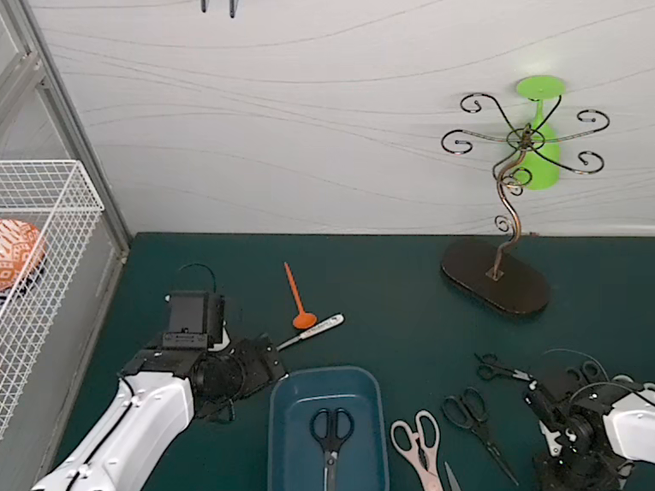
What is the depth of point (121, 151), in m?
1.10
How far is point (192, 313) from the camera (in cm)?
70.3
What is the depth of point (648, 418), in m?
0.62
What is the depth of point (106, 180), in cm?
114.9
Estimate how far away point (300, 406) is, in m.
0.99
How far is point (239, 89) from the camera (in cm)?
101.4
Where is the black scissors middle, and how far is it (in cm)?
(467, 411), 98.6 cm
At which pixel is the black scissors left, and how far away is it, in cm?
(330, 429), 95.9 cm
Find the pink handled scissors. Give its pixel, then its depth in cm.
(418, 439), 95.7 cm
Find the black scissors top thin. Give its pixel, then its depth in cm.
(491, 366), 104.4 cm
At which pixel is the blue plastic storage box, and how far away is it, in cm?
(327, 450), 94.3 cm
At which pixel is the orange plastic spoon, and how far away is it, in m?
(306, 319), 1.111 m
